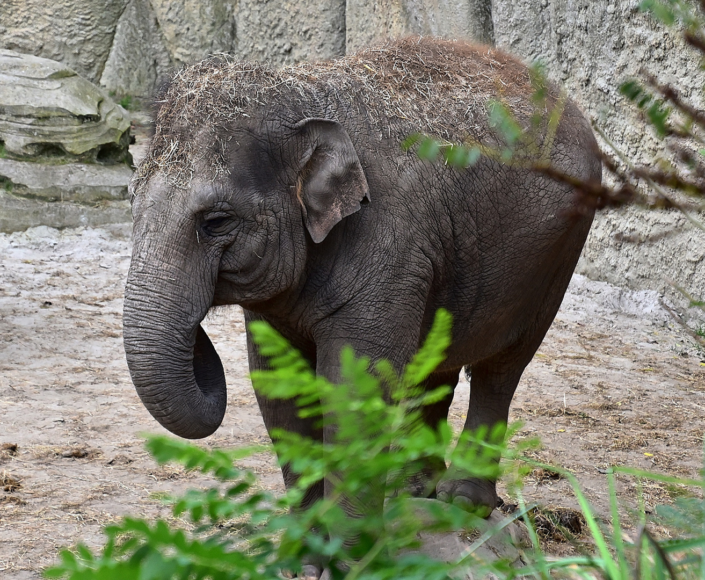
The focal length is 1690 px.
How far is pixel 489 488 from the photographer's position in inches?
318

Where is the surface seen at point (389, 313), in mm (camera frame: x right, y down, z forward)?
(135, 87, 6266)

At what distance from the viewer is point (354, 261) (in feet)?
20.5

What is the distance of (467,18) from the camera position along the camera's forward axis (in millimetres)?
17969

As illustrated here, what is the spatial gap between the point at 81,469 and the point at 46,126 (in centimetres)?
965

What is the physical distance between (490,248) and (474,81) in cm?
70

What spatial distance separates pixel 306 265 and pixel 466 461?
178 inches

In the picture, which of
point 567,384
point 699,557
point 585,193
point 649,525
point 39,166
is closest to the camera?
point 585,193

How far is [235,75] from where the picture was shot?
6.16 m

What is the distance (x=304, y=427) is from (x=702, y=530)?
4.63m

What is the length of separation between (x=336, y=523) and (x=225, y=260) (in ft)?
12.7

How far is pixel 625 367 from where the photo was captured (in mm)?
13281

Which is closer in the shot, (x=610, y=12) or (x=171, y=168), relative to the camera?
(x=171, y=168)

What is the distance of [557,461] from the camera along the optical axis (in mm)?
9758

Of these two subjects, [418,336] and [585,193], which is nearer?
[585,193]

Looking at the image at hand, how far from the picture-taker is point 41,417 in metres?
10.6

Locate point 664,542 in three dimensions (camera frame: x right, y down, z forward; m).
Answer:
(0.45, 0.37, 2.46)

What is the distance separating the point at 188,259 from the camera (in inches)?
227

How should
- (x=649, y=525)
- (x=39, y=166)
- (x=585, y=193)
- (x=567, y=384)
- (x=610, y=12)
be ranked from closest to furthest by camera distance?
(x=585, y=193), (x=649, y=525), (x=567, y=384), (x=610, y=12), (x=39, y=166)

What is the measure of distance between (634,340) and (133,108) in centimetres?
1473

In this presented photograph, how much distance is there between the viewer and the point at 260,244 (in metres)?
6.00

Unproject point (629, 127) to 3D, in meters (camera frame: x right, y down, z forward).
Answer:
(2.50, -1.47, 15.24)

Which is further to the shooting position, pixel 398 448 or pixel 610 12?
pixel 610 12
